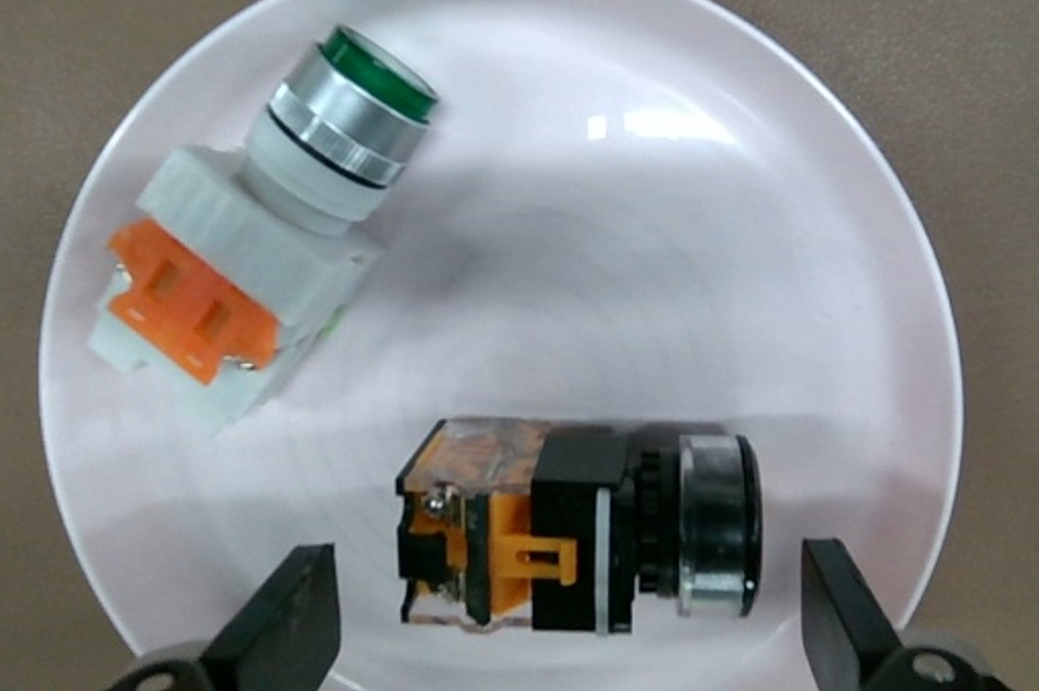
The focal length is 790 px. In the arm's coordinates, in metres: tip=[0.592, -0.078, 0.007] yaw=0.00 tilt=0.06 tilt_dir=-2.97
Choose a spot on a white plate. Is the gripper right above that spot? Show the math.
White plate: pixel (641, 224)
Where the gripper would land: (568, 555)
Error right in the picture ≈ 0.016 m
Error up in the picture ≈ 0.068 m
Picture right, in the arm's axes = (cos(yaw), sin(yaw)) = (cos(0.00), sin(0.00)) = (1.000, 0.000)
Picture up, in the arm's axes = (-sin(yaw), cos(yaw)) = (0.000, 1.000)
Move = error right · picture right + error up · picture up = 0.016 · (1.000, 0.000) + 0.068 · (0.000, 1.000) = (0.016, 0.068) m
New position = tip + move = (0.592, -0.078) + (0.016, 0.068) = (0.608, -0.010) m
Length of the move = √(0.016² + 0.068²) = 0.070 m
Lined up (within 0.02 m)? 0.070 ≥ 0.02, so no
